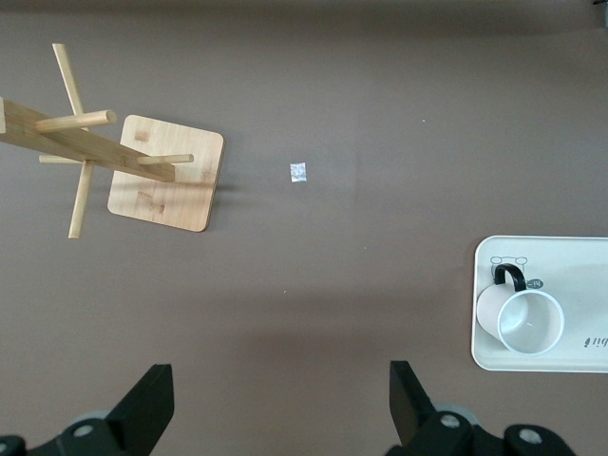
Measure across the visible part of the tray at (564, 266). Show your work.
True size ~ 21.7 cm
Opposite edges: (539, 371), (541, 237)
Size in the image = sqrt((541 - 539)**2 + (371 - 237)**2) = 134 px
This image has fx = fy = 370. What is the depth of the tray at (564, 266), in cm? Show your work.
Depth = focal length * true size / size in the image = 370 * 21.7 / 134 = 59.9 cm
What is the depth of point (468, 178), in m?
0.59
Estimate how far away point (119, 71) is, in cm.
58.2
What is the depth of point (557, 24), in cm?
57.8
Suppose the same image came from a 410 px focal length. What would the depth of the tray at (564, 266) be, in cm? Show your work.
Depth = focal length * true size / size in the image = 410 * 21.7 / 134 = 66.4 cm
